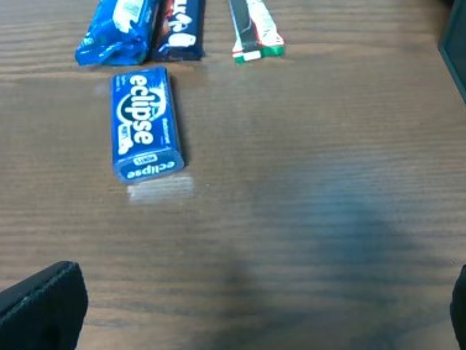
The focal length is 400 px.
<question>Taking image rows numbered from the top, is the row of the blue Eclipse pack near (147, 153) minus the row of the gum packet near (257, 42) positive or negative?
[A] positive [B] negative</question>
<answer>A</answer>
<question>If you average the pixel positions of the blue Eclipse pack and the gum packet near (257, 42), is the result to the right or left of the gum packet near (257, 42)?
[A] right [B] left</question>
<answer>B</answer>
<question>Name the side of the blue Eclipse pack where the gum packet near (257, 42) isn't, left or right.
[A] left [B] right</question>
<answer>A</answer>
